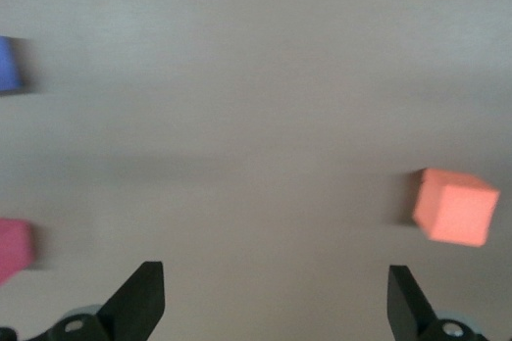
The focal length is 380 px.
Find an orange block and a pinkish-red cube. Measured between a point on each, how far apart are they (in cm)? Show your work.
Orange block: pixel (454, 208), depth: about 39.8 cm
Pinkish-red cube: pixel (3, 252), depth: about 43.5 cm
Gap in the image plane: about 50.8 cm
Depth gap = 43.5 - 39.8 = 3.7 cm
Straight-line distance = sqrt(gap in the image plane^2 + depth gap^2) = sqrt(50.8^2 + 3.7^2) = 50.9 cm
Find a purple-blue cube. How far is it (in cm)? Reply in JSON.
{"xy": [0, 65], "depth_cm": 41.5}
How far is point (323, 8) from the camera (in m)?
0.41
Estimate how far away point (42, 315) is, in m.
0.50
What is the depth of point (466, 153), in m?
0.45
